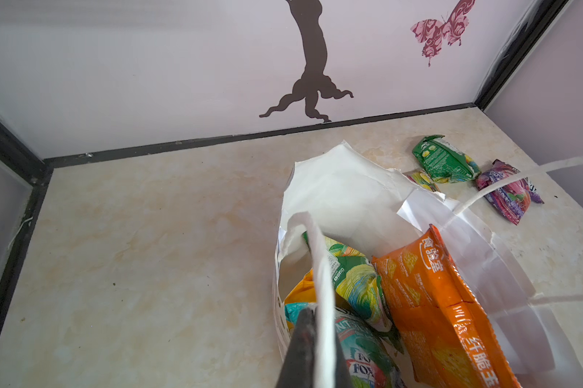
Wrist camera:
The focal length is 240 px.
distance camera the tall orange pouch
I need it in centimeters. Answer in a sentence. I'd estimate 20.4 centimeters.
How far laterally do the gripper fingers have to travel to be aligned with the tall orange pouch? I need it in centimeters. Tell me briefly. Roughly 10.9 centimeters right for the tall orange pouch.
